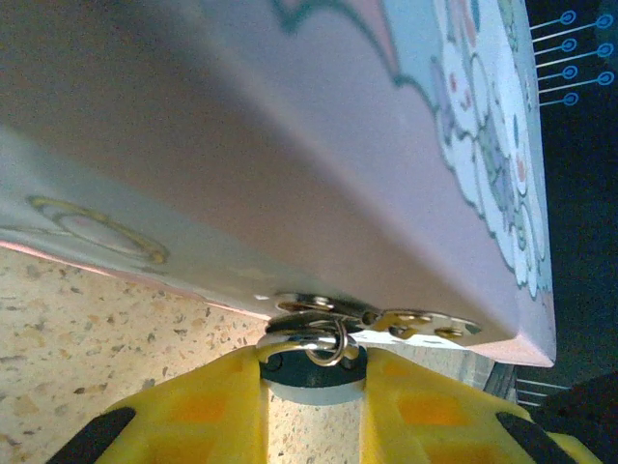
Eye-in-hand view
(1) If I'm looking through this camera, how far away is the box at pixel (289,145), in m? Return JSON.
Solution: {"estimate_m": 0.034}
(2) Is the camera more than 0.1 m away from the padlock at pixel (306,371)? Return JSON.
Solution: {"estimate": false}
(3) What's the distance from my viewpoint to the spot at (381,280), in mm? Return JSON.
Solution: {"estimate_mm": 61}
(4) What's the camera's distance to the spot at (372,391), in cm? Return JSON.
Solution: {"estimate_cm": 7.3}
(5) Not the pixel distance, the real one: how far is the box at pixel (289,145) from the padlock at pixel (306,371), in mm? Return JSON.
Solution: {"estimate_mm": 61}
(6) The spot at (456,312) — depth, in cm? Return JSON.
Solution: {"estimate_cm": 7.1}
